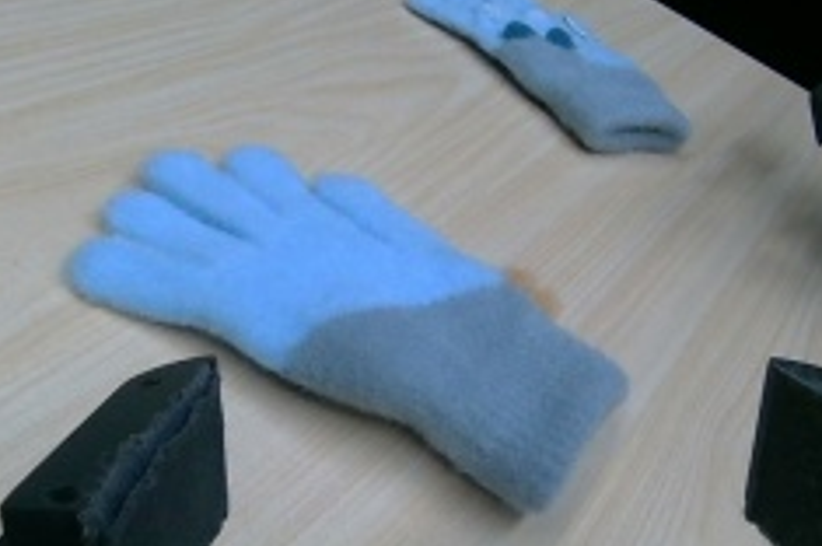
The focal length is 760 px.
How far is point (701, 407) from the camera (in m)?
0.212
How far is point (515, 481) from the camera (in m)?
0.156
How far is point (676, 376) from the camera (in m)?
0.219
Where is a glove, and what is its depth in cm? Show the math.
Location: (246, 253)
Opposite edges: (130, 192), (598, 423)
Apparent size = sqrt((598 - 130)**2 + (423 - 192)**2) = 522 px
Actual size ~ 12.7 cm
Depth = focal length * actual size / apparent size = 760 * 12.7 / 522 = 18.5 cm
